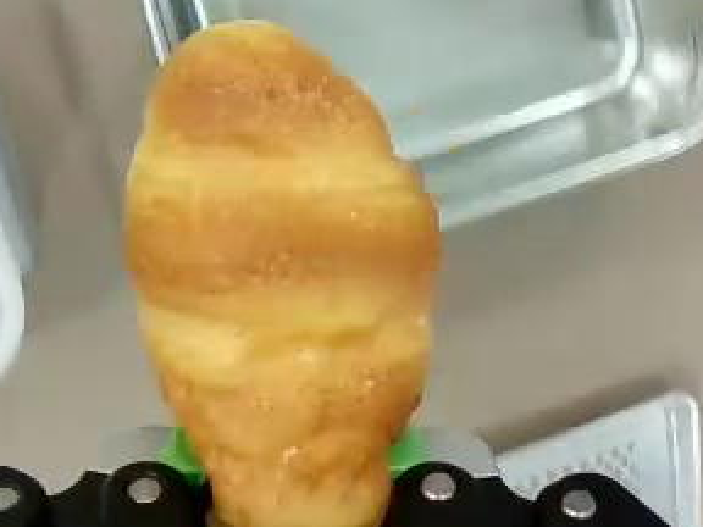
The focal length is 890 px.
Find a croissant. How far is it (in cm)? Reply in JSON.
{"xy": [281, 264], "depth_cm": 10.2}
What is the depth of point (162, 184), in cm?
10.5
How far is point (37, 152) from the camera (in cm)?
32.0
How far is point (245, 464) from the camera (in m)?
0.10
